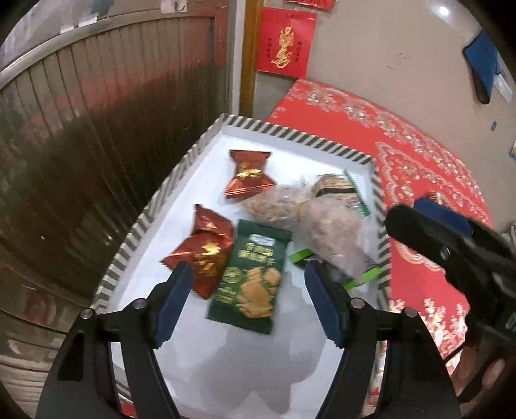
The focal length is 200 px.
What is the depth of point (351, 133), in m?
0.340
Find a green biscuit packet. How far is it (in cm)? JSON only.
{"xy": [246, 291], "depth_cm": 14.9}
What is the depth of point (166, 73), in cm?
30.3
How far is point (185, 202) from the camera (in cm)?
20.5
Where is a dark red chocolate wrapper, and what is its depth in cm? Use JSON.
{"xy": [250, 179], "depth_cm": 19.7}
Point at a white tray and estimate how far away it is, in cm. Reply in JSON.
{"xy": [219, 370], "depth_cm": 11.7}
